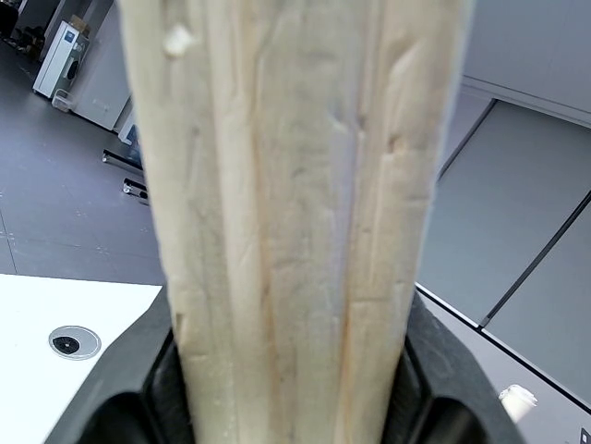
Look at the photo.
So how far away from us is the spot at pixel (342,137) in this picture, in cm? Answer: Around 4.6 cm.
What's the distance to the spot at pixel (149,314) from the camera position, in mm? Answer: Depth: 68 mm.
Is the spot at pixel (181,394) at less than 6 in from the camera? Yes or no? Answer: yes
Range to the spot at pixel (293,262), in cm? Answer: It's 5.3 cm away.
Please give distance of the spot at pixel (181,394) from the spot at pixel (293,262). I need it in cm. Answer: The distance is about 4.0 cm.
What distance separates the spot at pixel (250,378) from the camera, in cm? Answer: Looks like 6.2 cm.
